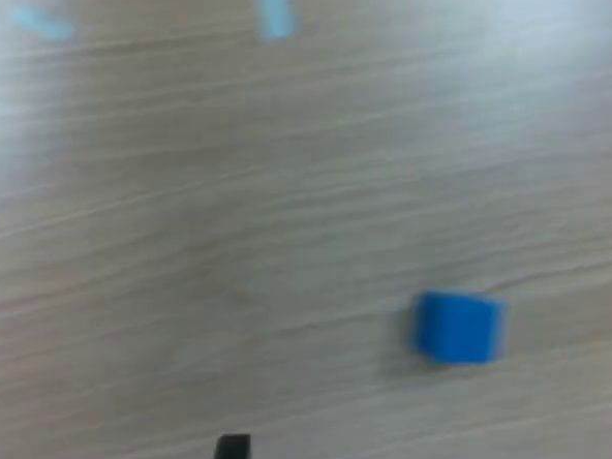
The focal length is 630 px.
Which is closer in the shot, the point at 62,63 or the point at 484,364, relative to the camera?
the point at 62,63

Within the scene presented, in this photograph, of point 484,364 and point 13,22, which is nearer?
point 13,22

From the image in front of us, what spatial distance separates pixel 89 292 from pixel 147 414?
5.6 centimetres

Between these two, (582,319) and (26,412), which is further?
(582,319)

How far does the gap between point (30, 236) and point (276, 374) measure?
0.378 ft

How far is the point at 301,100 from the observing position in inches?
10.61

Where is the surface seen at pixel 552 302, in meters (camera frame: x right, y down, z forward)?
(0.113, 0.033, 0.293)

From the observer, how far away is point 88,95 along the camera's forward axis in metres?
0.255

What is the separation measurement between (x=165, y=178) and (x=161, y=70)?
4.4 cm

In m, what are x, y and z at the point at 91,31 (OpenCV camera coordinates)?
(-0.086, -0.079, 0.254)

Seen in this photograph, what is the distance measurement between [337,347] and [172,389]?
0.072 metres

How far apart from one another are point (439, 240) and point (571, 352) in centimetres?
8.2

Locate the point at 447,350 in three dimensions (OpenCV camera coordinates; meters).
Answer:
(0.057, 0.049, 0.257)

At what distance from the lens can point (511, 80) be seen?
11.24 inches

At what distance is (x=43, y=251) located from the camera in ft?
0.830

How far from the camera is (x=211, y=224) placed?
0.264 m

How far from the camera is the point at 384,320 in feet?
0.915

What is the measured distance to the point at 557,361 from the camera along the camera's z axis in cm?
29.4

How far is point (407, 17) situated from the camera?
27.6cm

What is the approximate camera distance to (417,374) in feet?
0.926

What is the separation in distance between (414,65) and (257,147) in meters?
0.078
